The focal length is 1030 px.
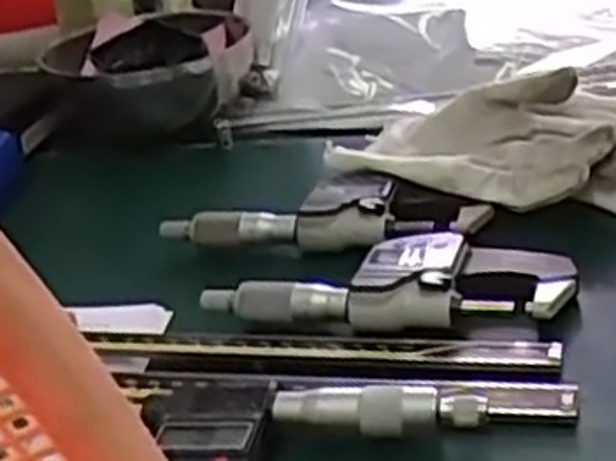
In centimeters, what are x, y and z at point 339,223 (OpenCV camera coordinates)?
(1.5, -0.3, 49.7)

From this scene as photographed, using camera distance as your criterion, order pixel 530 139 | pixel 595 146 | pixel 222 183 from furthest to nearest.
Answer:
1. pixel 222 183
2. pixel 530 139
3. pixel 595 146

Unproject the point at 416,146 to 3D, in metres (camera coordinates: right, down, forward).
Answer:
(0.059, -0.046, 0.563)

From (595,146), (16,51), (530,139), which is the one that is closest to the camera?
(595,146)

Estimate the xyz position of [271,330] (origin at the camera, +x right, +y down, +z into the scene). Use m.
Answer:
(-0.015, 0.042, 0.447)

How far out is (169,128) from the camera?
658 mm

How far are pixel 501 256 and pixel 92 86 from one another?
0.979 ft

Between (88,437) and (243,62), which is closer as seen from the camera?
(88,437)

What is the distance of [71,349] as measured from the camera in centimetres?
24.9

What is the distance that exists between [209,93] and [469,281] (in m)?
0.284

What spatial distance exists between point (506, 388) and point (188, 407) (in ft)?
0.382

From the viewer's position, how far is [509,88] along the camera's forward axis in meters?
0.540

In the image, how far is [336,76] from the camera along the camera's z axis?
0.670m

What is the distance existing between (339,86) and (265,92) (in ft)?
0.169

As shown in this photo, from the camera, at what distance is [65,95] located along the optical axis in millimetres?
643

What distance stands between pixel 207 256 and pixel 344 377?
0.495 ft

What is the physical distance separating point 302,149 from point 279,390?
11.21 inches

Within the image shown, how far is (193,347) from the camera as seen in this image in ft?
1.442

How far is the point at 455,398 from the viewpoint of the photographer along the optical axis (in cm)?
37.5

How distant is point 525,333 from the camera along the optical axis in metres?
0.418

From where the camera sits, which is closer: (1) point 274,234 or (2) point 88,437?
(2) point 88,437

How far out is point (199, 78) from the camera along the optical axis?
65.5 cm

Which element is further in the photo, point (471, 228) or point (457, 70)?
point (457, 70)
